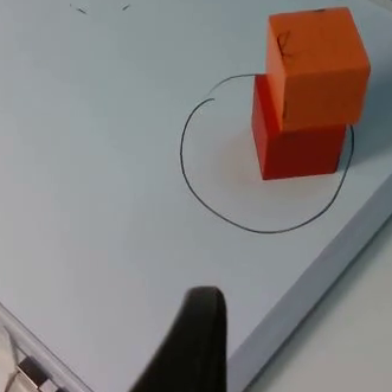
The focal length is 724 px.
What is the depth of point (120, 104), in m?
0.526
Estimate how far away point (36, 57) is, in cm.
55.9
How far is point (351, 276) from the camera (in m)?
0.440
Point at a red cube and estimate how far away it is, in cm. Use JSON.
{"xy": [298, 152], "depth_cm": 46.5}
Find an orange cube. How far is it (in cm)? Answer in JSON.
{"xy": [316, 65], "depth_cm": 41.3}
